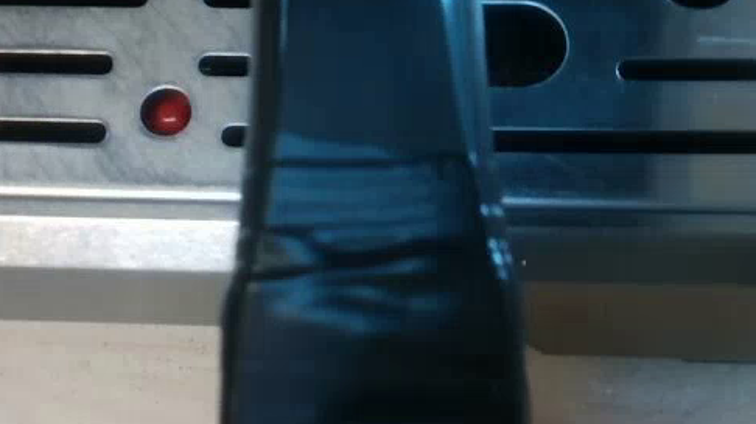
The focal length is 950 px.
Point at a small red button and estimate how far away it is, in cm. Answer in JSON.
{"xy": [165, 111], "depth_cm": 20.5}
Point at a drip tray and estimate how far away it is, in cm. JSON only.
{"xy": [651, 140], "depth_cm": 19.9}
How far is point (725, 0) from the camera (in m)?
0.206
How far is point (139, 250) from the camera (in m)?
0.204
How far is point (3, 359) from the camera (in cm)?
25.3
